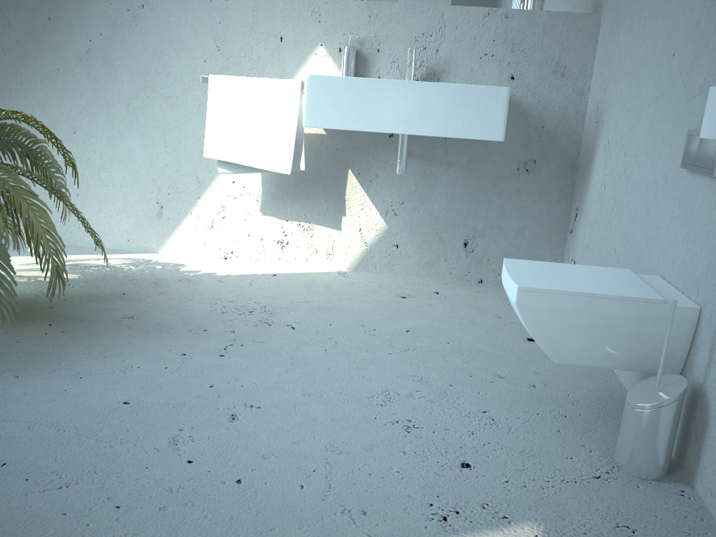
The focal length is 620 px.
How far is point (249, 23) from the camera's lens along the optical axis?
110 inches

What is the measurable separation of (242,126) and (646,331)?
1864mm

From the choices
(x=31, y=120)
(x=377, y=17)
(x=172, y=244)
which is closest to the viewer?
(x=31, y=120)

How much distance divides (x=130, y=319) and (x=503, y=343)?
4.39 feet

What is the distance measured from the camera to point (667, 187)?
1750 millimetres

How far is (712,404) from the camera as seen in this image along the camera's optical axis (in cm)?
138

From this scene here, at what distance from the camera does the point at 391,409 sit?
1.70 meters

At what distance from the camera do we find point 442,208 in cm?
290

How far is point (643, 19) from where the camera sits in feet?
6.84

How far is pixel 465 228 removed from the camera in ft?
9.56

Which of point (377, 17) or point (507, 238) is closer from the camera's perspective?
point (377, 17)

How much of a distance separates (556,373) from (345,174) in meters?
1.38

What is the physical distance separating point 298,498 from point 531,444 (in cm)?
63

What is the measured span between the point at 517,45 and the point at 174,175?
169cm

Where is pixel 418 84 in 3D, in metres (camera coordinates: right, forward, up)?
(0.23, 2.39, 0.71)

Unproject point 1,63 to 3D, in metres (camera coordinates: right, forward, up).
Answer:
(-1.70, 2.96, 0.98)

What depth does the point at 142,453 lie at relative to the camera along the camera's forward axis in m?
1.42

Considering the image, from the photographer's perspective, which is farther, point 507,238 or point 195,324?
point 507,238

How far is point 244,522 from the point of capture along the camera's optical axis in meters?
1.22

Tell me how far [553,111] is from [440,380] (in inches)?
57.7

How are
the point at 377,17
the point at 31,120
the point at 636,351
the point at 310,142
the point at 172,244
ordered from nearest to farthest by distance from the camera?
the point at 636,351
the point at 31,120
the point at 377,17
the point at 310,142
the point at 172,244

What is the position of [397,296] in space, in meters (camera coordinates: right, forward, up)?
(0.17, 2.68, -0.12)

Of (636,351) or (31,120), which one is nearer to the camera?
(636,351)
